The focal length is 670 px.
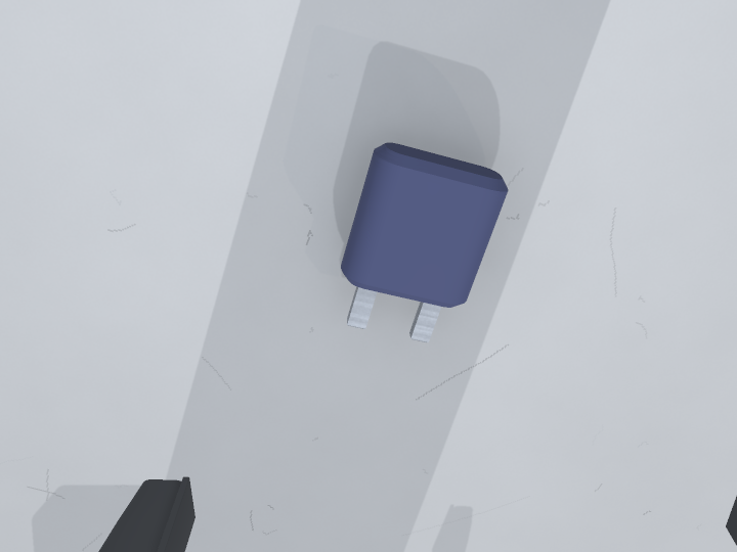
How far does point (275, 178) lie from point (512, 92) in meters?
0.077

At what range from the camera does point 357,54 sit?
0.196 metres

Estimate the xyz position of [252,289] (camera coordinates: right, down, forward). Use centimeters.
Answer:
(-3.9, 0.5, 22.5)

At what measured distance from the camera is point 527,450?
261mm

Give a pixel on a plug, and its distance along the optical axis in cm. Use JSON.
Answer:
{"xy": [420, 232], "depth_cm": 20.0}

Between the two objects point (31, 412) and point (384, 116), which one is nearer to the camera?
point (384, 116)

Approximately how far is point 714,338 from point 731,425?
4.3cm

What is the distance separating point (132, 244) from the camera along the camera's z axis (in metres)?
0.216

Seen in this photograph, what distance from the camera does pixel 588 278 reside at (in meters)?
0.231

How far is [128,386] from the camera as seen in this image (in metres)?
0.238

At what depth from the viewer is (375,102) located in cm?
20.2

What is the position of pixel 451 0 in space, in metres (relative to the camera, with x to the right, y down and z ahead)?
(0.024, -0.079, 0.191)

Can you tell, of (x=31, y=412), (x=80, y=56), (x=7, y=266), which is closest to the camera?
(x=80, y=56)

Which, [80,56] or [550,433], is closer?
[80,56]

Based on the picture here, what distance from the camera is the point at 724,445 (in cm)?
26.6

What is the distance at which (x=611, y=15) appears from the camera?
0.641 ft

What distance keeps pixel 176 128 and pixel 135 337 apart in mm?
75

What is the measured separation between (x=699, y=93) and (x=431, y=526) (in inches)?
7.46
